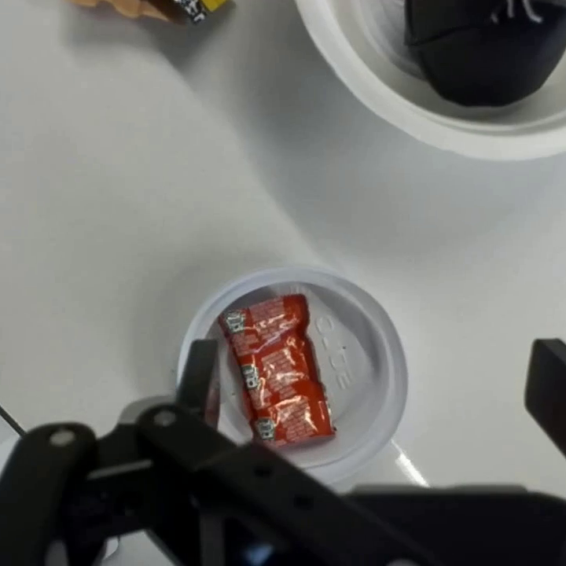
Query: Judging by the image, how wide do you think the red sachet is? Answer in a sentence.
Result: From the image, the width of the red sachet is estimated at 32 millimeters.
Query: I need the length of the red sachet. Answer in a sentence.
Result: The longest measurement of the red sachet is around 60 millimeters.
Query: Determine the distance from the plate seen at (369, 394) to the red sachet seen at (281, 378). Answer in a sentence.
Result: The distance from the plate to the red sachet is 39 millimeters.
